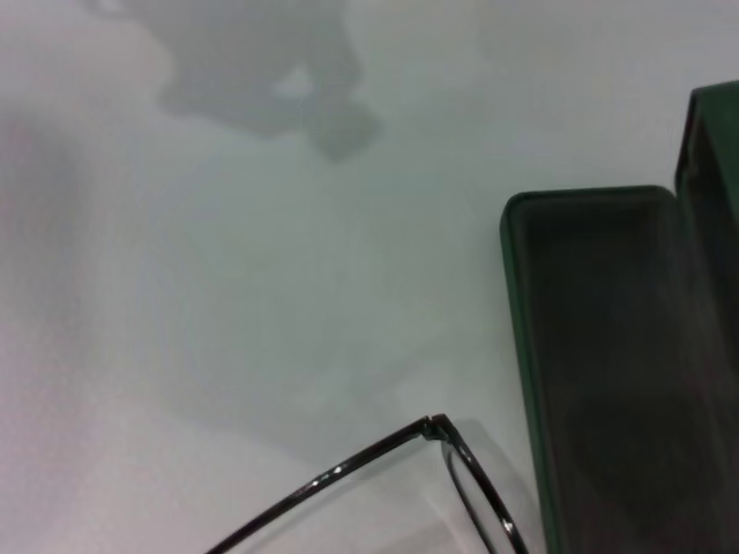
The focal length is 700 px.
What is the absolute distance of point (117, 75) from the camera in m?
0.273

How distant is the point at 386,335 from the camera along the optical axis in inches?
9.50

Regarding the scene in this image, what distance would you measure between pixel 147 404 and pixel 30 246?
7.3 centimetres

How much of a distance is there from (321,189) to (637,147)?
122 millimetres

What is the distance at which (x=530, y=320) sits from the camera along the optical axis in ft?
0.797

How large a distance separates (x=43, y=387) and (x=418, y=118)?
0.163 meters

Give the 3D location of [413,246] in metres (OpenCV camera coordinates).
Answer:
(0.013, -0.012, 0.253)

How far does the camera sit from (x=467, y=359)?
0.241 metres

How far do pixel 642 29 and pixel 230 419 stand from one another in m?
0.220

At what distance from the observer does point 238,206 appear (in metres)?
0.256

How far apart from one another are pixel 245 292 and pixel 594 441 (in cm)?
12.8

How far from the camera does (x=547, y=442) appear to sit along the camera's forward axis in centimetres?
22.8

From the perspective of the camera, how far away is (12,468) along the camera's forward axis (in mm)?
219

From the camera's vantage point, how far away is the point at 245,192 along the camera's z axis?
10.16 inches

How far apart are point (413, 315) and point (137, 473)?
103 mm

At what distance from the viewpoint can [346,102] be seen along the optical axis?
272 millimetres

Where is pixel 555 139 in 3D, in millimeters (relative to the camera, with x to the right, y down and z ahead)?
(68, -53, 267)

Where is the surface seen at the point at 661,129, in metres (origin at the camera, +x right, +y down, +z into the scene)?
(0.110, -0.058, 0.274)
